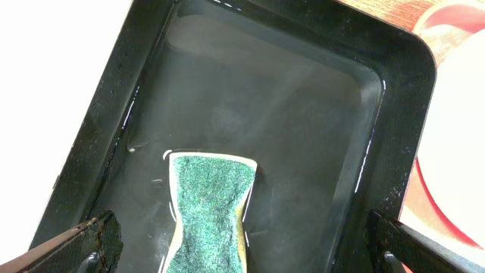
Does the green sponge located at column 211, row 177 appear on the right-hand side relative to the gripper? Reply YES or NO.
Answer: NO.
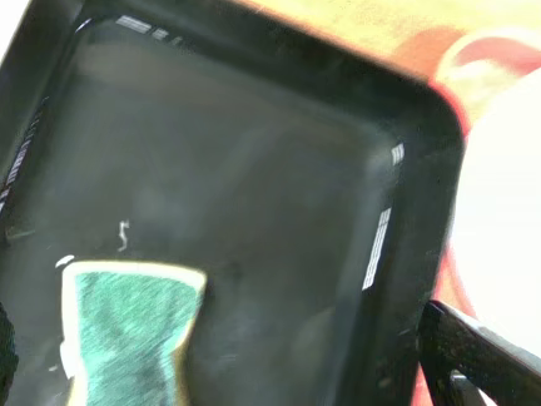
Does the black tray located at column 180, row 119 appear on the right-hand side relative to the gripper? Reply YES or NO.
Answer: NO.
